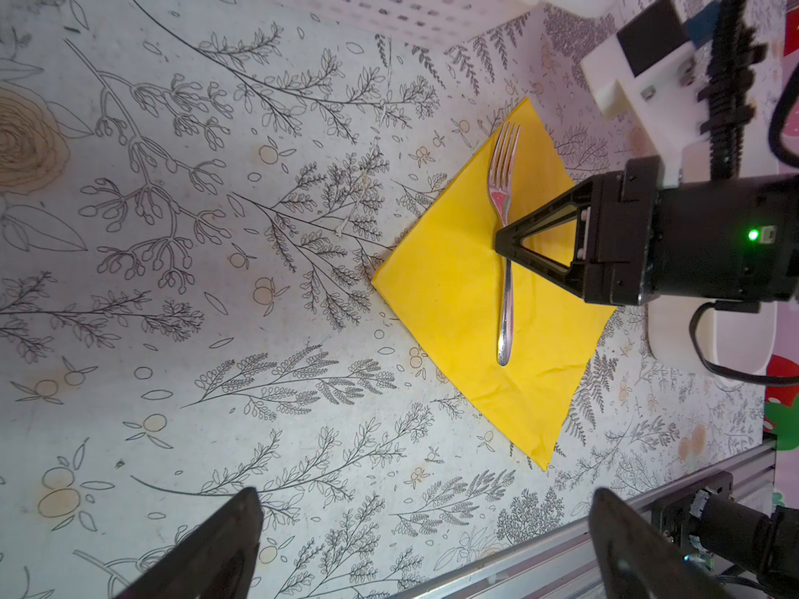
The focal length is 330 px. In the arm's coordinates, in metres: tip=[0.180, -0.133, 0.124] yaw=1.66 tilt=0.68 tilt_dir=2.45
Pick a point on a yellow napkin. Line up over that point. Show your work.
Yellow napkin: at (460, 310)
Where the gripper would land: (323, 407)
Gap right in the image ≈ 0.094 m
Gap up in the image ≈ 0.053 m
Image right, in the arm's axes = (cos(yaw), sin(yaw)) = (cos(1.66), sin(1.66)) = (-0.089, 0.996)
Image up, in the arm's axes = (-sin(yaw), cos(yaw)) = (-0.996, -0.089)
Move = gap right × image right + gap up × image up = 0.094 × (-0.089, 0.996) + 0.053 × (-0.996, -0.089) = (-0.061, 0.089) m
Target = tip + move = (0.180, -0.133) + (-0.061, 0.089) = (0.119, -0.044) m
Length of the move = √((-0.061)² + 0.089²) = 0.108 m
Lined up already (within 0.02 m)? 0.108 ≥ 0.02, so no
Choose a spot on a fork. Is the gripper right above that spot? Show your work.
Fork: at (505, 305)
Where the gripper would land: (323, 407)
Gap right in the image ≈ 0.135 m
Gap up in the image ≈ 0.056 m
Image right, in the arm's axes = (cos(yaw), sin(yaw)) = (cos(1.66), sin(1.66)) = (-0.089, 0.996)
Image up, in the arm's axes = (-sin(yaw), cos(yaw)) = (-0.996, -0.089)
Move = gap right × image right + gap up × image up = 0.135 × (-0.089, 0.996) + 0.056 × (-0.996, -0.089) = (-0.068, 0.129) m
Target = tip + move = (0.180, -0.133) + (-0.068, 0.129) = (0.112, -0.004) m
Length of the move = √((-0.068)² + 0.129²) = 0.146 m
Lined up (within 0.02 m)? 0.146 ≥ 0.02, so no
